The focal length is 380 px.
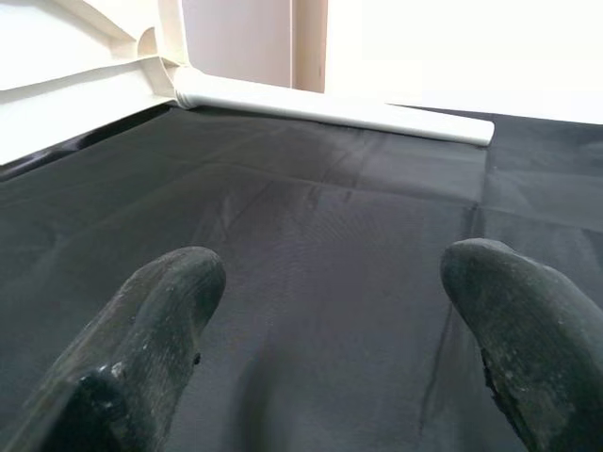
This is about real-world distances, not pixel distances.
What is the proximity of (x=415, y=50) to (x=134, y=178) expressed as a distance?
1.336 ft

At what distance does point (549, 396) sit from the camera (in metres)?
0.063

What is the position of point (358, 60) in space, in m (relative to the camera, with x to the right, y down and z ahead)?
(0.082, -0.230, 0.548)

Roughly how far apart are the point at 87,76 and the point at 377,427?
0.384 meters

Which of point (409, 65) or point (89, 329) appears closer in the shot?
point (89, 329)

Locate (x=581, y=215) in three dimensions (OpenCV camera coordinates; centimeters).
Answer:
(19.7, -0.4, 26.8)

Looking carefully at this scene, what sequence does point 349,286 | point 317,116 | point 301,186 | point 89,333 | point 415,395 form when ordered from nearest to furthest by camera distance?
point 89,333 → point 415,395 → point 349,286 → point 301,186 → point 317,116

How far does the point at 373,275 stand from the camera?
0.654ft

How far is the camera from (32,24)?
1.005ft

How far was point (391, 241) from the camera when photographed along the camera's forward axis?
22.7cm

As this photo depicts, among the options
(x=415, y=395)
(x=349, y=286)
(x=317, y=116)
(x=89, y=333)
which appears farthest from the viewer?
(x=317, y=116)

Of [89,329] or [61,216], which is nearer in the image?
[89,329]

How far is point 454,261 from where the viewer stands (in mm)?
97

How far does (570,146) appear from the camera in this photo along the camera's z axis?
0.408 metres

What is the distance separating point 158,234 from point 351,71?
0.435 m

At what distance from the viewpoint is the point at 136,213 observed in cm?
24.2

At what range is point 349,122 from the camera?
0.446m

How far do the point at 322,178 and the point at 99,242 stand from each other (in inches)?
6.61

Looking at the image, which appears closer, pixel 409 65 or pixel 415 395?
pixel 415 395

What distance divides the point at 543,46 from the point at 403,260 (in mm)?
402

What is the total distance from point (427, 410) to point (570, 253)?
5.98 inches

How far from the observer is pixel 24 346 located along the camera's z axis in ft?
0.474

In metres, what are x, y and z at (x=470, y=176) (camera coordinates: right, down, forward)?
(0.146, -0.038, 0.329)
